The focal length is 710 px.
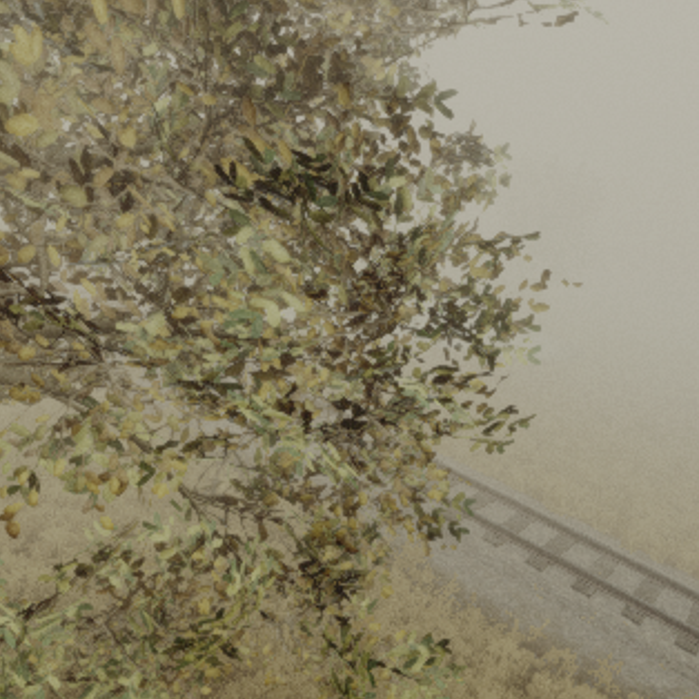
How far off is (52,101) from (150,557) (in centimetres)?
938

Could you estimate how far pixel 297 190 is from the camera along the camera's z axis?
3.12 m

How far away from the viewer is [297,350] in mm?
3680

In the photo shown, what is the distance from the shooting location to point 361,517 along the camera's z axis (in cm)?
1396

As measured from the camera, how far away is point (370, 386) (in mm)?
4133

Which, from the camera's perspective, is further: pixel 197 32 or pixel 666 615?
pixel 666 615

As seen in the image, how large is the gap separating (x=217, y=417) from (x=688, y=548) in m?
15.9

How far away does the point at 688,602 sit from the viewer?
44.5 feet

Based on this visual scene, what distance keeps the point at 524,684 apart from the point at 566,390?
19.1 m

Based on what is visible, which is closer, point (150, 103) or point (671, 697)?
point (150, 103)

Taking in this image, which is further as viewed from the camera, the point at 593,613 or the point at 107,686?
the point at 593,613

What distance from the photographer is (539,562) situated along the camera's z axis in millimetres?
13623

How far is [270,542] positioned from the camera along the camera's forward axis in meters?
13.7

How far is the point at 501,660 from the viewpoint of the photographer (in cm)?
1115

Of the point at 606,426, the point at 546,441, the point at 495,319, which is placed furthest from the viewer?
the point at 606,426

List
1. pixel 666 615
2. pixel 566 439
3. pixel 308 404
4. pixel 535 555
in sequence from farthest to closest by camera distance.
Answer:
pixel 566 439 → pixel 535 555 → pixel 666 615 → pixel 308 404

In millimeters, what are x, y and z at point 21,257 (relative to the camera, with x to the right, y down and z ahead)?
(-1656, -491, 3992)

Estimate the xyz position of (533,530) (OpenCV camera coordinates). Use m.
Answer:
(4.02, 3.88, 15.03)

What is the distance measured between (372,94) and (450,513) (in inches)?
477

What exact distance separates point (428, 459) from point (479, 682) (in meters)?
7.48

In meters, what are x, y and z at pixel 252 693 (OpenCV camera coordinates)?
(-1.13, 4.37, 9.62)
